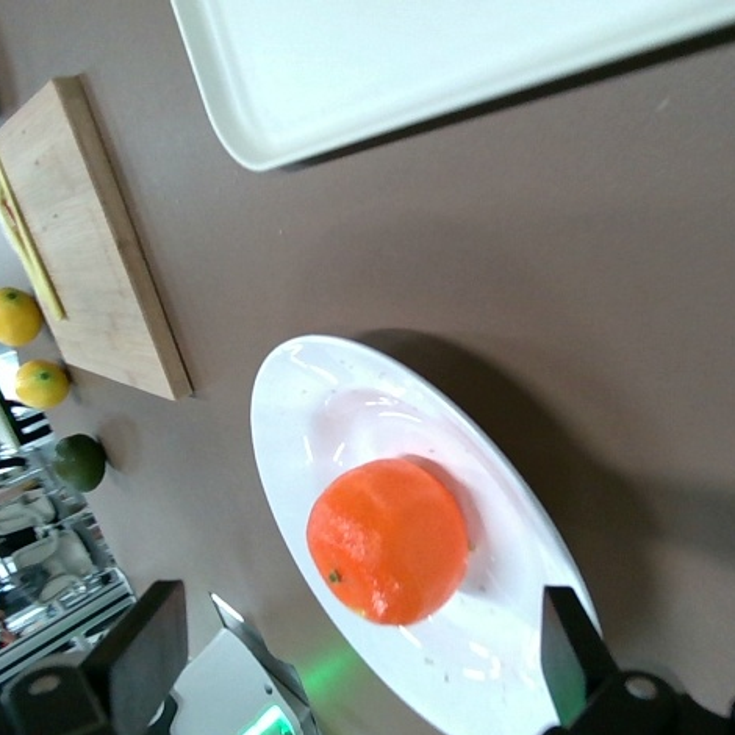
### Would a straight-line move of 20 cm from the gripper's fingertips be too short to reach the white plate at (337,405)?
no

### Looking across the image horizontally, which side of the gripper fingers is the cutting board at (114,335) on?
left

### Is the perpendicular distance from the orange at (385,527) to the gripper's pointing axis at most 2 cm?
yes

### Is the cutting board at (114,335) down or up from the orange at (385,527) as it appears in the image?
up

